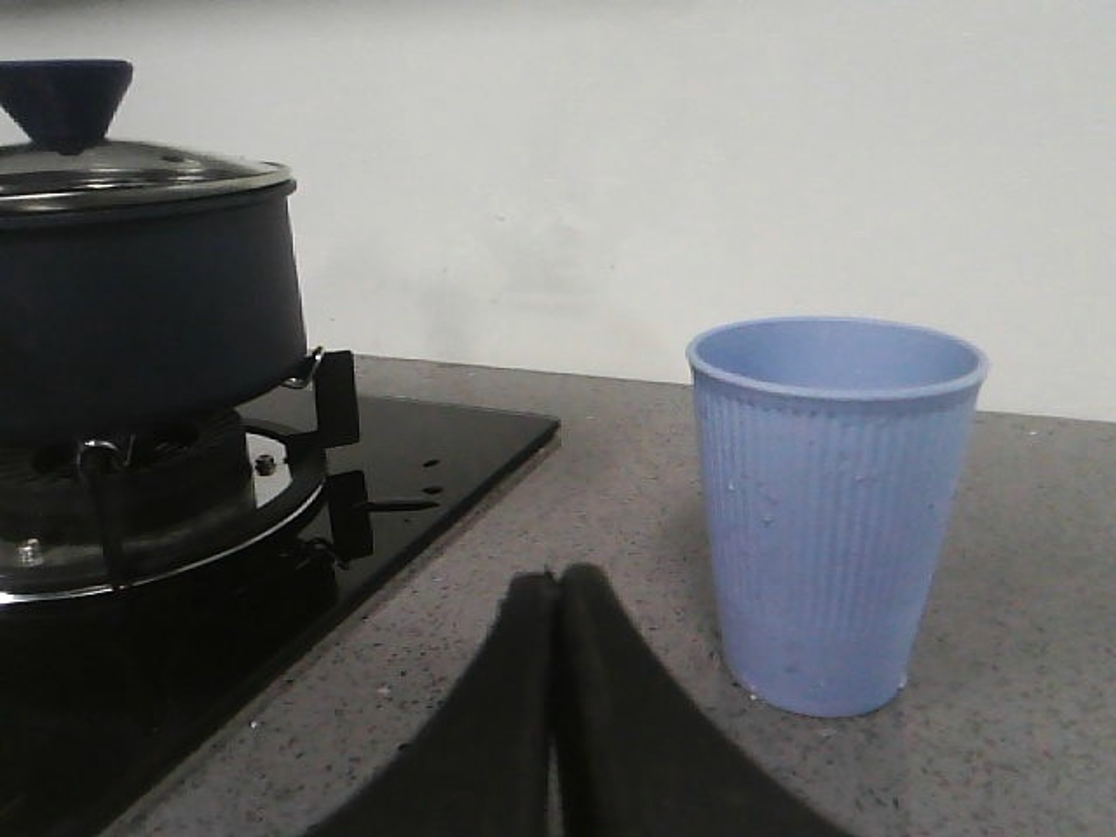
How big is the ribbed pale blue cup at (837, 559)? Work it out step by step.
True span ≈ 12.3 cm
Opposite edges: (837, 318), (837, 715)
Span in pixels = 715 - 318 = 397 px
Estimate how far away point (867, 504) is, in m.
0.217
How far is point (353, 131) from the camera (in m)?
0.619
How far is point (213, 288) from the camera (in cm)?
33.0
